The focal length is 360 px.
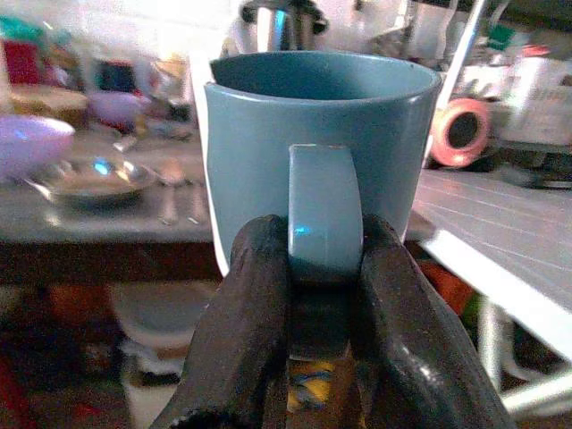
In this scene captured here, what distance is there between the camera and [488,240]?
455mm

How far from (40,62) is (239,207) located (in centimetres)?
94.5

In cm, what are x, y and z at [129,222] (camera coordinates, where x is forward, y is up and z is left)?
(41.4, -1.4, 18.0)

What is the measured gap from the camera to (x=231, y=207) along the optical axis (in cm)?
11.5

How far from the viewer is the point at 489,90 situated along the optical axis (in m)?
0.820

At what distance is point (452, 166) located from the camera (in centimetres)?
79.1

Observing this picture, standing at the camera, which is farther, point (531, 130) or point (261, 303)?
point (531, 130)

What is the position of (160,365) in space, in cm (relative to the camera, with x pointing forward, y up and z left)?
(75.4, -32.5, 26.3)

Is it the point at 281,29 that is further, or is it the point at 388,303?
the point at 281,29

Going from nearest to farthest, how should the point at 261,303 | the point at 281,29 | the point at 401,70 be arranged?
the point at 261,303 → the point at 401,70 → the point at 281,29

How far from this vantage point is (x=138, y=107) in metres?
0.830

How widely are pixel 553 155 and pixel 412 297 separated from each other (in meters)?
1.043

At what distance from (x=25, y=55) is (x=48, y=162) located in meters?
0.480

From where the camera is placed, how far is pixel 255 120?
0.093 metres

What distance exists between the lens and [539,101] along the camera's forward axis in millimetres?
783

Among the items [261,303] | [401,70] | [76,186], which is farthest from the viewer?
[76,186]

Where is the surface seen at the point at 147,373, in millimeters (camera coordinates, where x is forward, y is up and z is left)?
(760, -343, 292)

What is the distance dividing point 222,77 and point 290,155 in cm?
7.0

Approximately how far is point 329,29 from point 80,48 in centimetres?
60.7

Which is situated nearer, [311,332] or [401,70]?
[311,332]

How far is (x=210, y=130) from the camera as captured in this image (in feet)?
0.361

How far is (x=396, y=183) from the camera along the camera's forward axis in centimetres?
10.8

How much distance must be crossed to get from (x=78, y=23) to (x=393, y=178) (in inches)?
38.59
